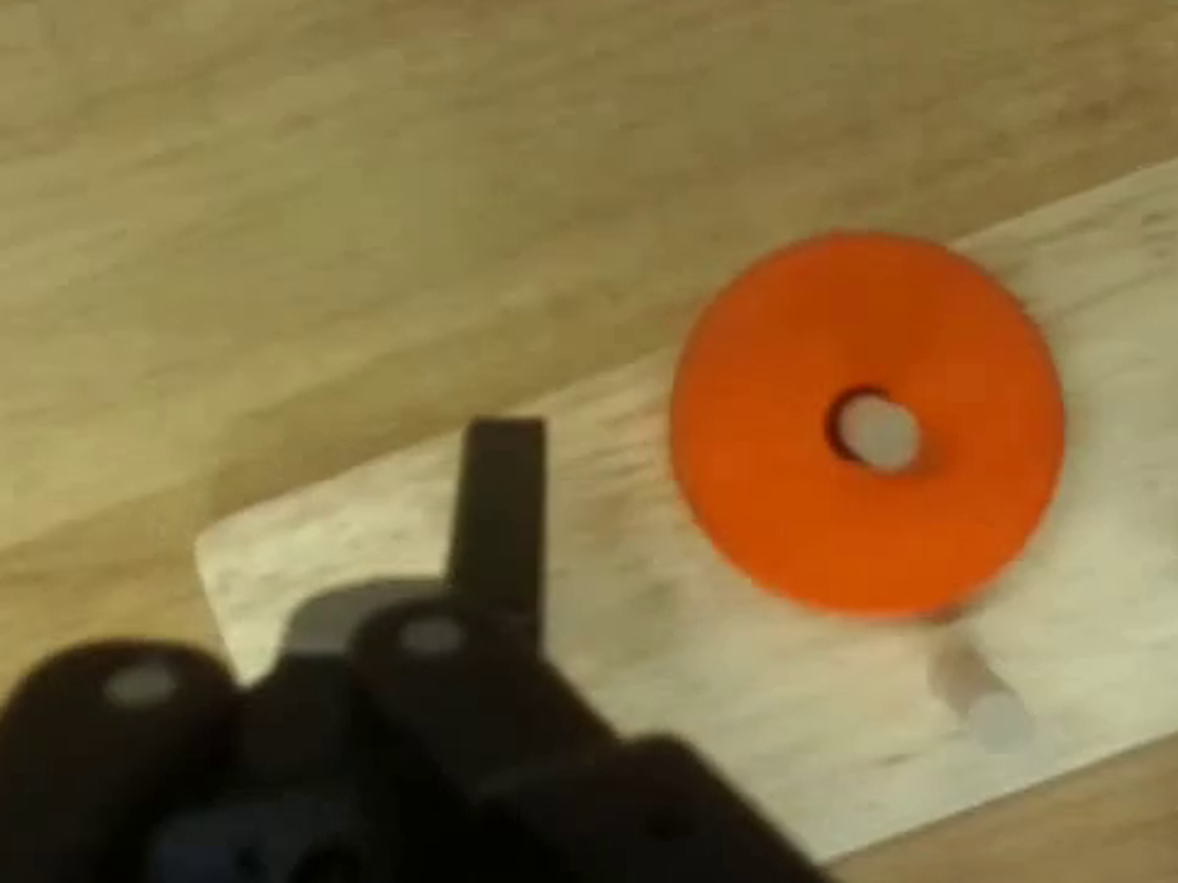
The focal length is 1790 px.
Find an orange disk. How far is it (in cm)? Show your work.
Position in the image: (864, 313)
Edge pixels: (674, 385), (1061, 463)
Size in the image = √((1061 - 674)² + (463 - 385)²) = 395 px
Real size ≈ 4.0 cm
Distance from the camera = focal length · real size / size in the image = 1790 · 4.0 / 395 = 18.1 cm
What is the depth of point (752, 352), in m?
0.182
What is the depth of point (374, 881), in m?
0.117
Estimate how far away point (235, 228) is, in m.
0.190
